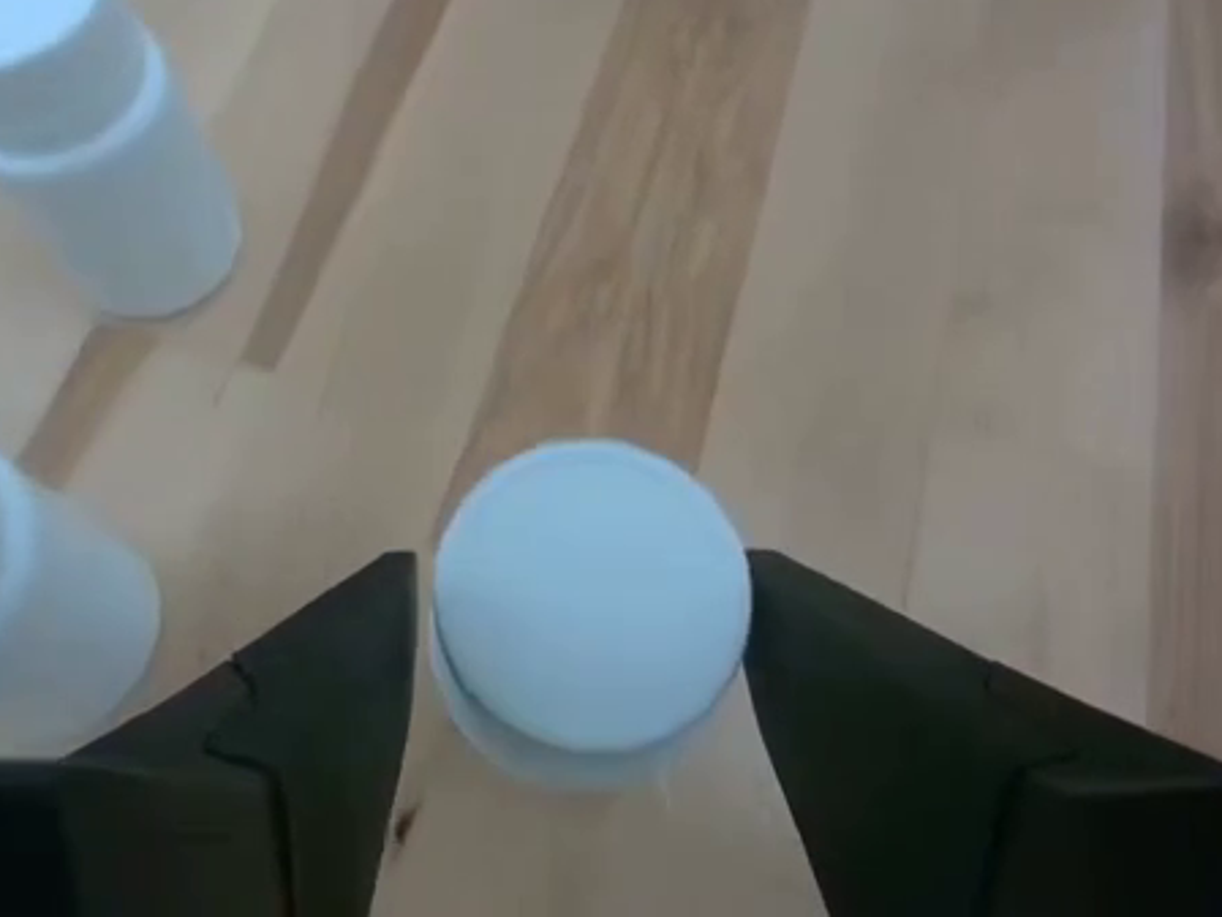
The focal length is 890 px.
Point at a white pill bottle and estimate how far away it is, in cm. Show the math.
Position in the image: (594, 605)
Opposite edges: (434, 613), (752, 613)
Size in the image = 752 - 434 = 318 px
Real size: about 3.5 cm
Depth = focal length * real size / size in the image = 890 * 3.5 / 318 = 9.8 cm
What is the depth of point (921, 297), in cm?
19.1
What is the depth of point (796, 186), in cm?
20.4
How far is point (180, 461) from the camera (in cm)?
18.1
